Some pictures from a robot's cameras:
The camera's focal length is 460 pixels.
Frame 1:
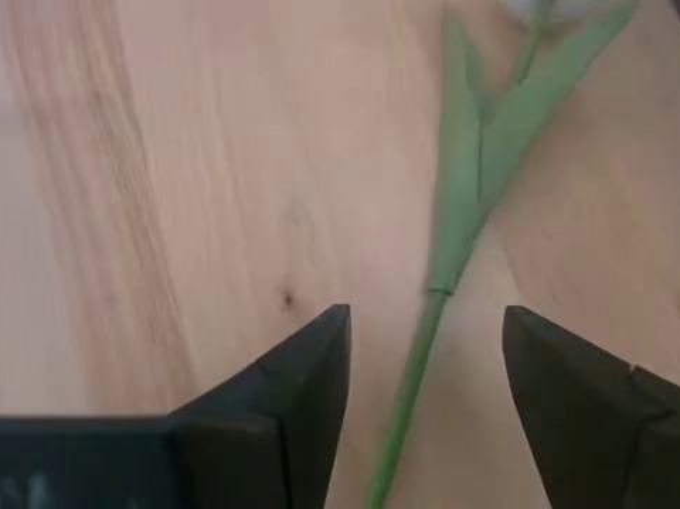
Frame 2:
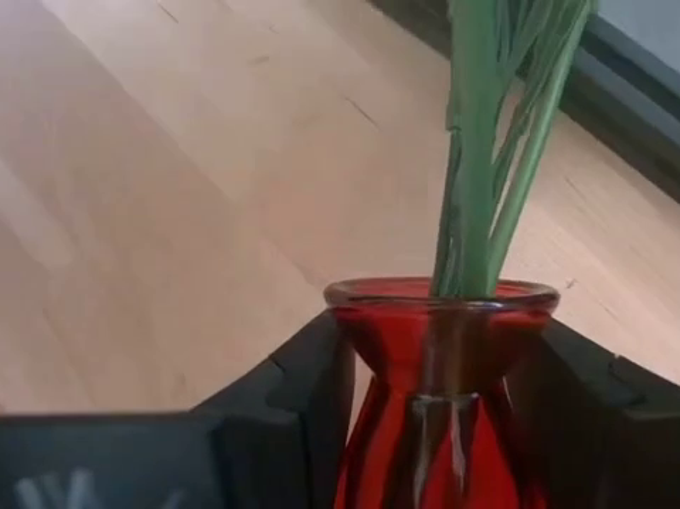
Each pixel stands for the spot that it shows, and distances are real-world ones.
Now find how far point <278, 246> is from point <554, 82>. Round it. Approximately 8 centimeters.
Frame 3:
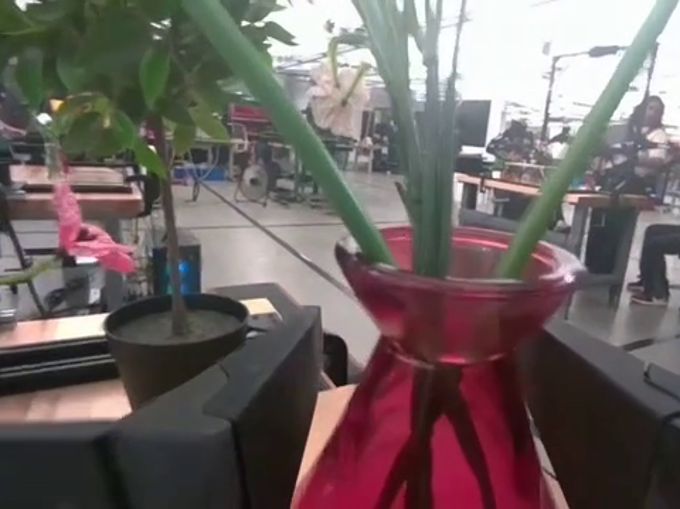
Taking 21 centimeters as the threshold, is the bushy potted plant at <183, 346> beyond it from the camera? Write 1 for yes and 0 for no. 1
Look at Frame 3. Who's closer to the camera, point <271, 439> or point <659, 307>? Point <271, 439>.
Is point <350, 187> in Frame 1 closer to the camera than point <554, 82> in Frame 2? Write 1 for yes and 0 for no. 0
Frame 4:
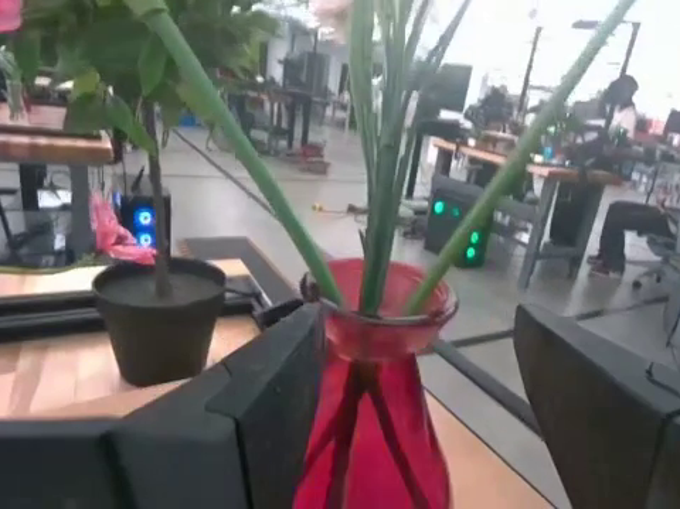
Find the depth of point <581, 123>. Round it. Approximately 328 centimeters.
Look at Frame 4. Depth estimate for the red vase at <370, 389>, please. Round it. Approximately 13 centimeters.
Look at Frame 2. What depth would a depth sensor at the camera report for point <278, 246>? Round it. Approximately 13 centimeters.
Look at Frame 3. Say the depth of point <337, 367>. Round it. Approximately 50 centimeters.
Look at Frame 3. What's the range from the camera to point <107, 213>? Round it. Approximately 164 centimeters.
